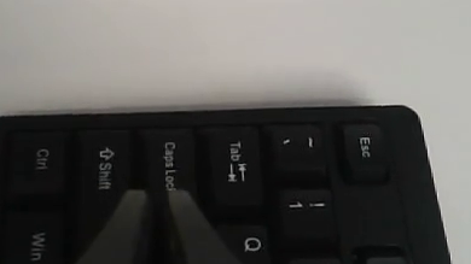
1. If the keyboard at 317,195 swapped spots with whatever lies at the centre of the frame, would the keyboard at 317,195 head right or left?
left
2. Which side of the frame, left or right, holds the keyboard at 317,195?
right
